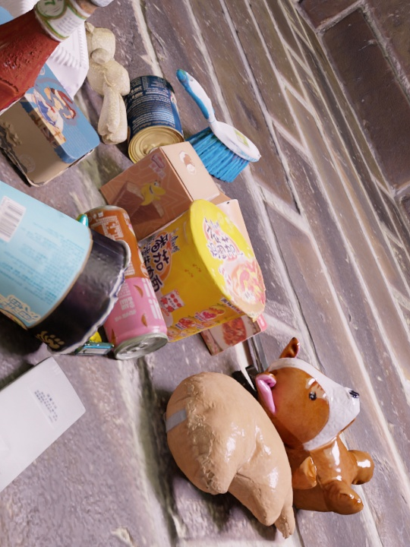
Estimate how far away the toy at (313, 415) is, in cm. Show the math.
Edges: (293, 337), (352, 514)
Physical size ≈ 21.7 cm
Size in pixels = sqrt((352 - 293)^2 + (514 - 337)^2) = 187 px
Focal length ≈ 700 px
Depth = focal length * physical size / size in pixels = 700 * 21.7 / 187 = 81.2 cm
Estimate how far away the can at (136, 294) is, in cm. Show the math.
Edges: (95, 207), (144, 356)
Physical size ≈ 15.4 cm
Size in pixels = sqrt((144 - 95)^2 + (356 - 207)^2) = 157 px
Depth = focal length * physical size / size in pixels = 700 * 15.4 / 157 = 68.7 cm
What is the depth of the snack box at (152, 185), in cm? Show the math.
Edges: (106, 203), (193, 148)
Physical size ≈ 12.2 cm
Size in pixels = sqrt((193 - 106)^2 + (203 - 148)^2) = 103 px
Depth = focal length * physical size / size in pixels = 700 * 12.2 / 103 = 82.9 cm
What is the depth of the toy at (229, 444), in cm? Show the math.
Edges: (168, 399), (295, 526)
Physical size ≈ 18.4 cm
Size in pixels = sqrt((295 - 168)^2 + (526 - 399)^2) = 180 px
Depth = focal length * physical size / size in pixels = 700 * 18.4 / 180 = 71.6 cm
